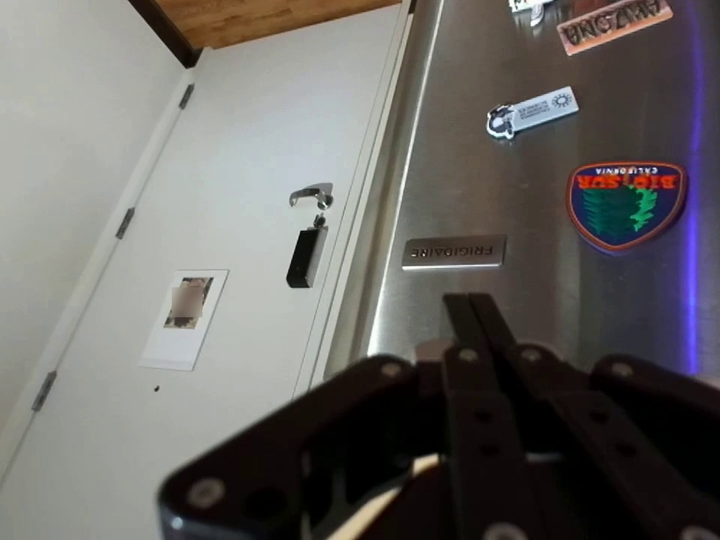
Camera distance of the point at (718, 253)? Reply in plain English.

Seen from the camera, the point at (718, 253) lies at a depth of 34.7 cm.

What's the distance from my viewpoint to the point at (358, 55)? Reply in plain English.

From the viewpoint of this photo, the point at (358, 55) is 207.3 cm away.

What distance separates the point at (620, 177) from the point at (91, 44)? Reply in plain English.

In the real scene, the point at (620, 177) and the point at (91, 44) are separated by 232.2 cm, point to point.

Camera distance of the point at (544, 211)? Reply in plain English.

The point at (544, 211) is at a depth of 41.5 cm.

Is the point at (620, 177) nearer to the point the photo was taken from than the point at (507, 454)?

No.

